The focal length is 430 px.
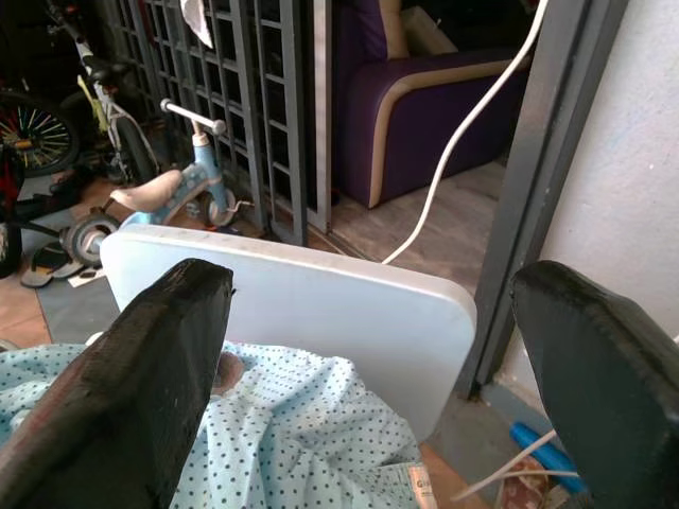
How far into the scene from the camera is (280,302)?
1.348 ft

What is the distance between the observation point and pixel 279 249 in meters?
0.41

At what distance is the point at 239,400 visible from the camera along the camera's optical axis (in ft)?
0.84

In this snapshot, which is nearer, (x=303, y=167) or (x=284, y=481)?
(x=284, y=481)

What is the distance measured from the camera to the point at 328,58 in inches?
47.71

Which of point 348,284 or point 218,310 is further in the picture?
point 348,284

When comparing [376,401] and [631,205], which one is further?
[631,205]

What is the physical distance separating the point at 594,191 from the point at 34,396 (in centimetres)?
75.9

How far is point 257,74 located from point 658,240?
3.515 feet

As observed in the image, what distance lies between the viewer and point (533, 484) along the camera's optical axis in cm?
81.7

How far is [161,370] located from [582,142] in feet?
2.49

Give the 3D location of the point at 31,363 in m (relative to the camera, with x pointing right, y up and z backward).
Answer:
(-0.222, -0.081, -0.307)

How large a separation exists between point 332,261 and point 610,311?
1.066ft

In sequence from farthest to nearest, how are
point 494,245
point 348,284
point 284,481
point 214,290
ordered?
point 494,245
point 348,284
point 284,481
point 214,290

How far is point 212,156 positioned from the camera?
4.577 feet

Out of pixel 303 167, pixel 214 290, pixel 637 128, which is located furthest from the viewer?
pixel 303 167

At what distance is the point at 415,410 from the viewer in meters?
0.42

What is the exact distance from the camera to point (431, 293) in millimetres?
364

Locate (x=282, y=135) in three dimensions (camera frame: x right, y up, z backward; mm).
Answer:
(-182, 357, -1342)

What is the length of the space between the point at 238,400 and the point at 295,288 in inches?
6.05

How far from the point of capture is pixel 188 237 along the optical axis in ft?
1.40

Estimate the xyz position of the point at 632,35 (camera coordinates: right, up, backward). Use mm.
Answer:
(394, 289, -582)

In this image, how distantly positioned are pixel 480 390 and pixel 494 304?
263 millimetres
